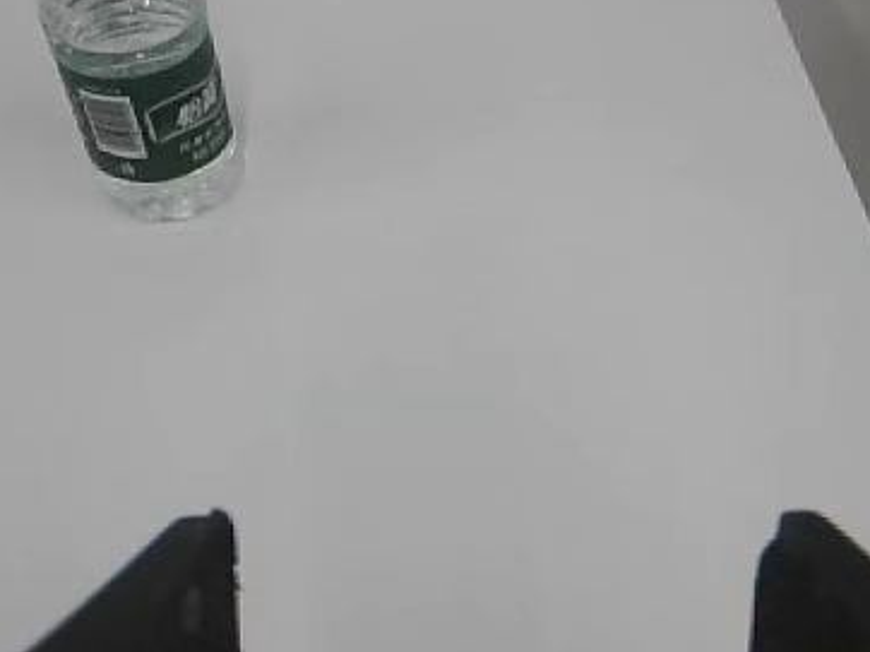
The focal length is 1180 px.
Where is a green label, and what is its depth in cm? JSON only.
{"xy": [155, 128], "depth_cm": 45.5}
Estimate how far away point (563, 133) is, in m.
0.539
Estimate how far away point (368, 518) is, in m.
0.403
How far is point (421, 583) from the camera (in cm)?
38.8
